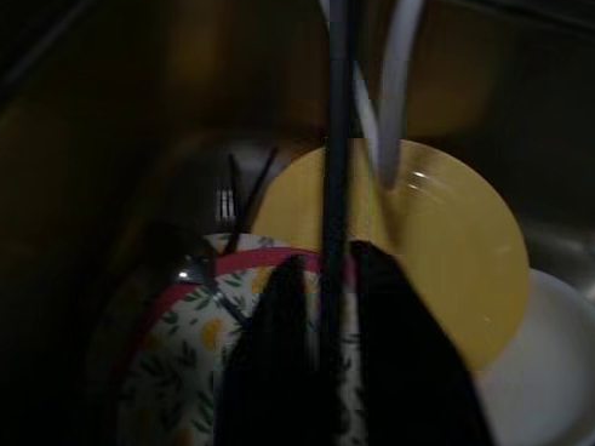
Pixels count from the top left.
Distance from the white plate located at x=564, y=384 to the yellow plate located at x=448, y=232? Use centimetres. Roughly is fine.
13 cm
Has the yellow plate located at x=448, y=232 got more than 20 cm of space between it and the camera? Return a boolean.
true
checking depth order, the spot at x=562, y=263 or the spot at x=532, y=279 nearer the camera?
the spot at x=532, y=279
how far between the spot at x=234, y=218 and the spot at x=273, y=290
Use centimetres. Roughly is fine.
30 cm
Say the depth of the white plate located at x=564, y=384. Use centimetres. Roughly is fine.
33 cm
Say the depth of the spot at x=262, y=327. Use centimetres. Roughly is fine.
8 cm
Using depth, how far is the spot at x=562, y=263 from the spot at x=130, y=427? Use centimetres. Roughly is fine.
37 cm
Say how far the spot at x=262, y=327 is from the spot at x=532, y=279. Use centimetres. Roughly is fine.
33 cm
